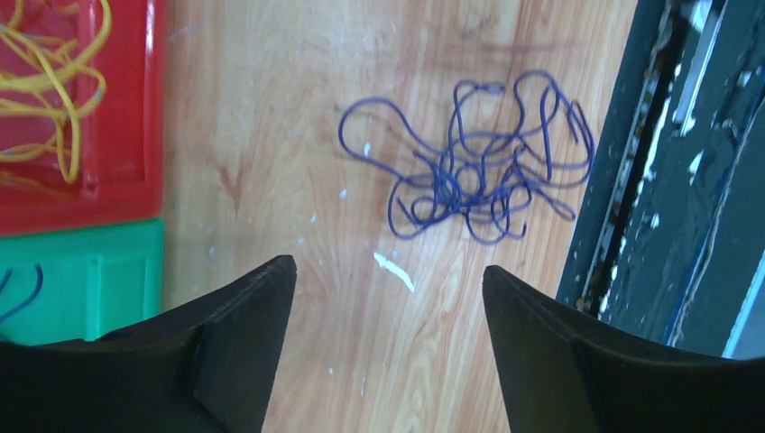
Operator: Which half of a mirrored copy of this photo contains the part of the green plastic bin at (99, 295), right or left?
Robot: right
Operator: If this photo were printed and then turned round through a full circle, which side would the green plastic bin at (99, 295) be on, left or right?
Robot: left
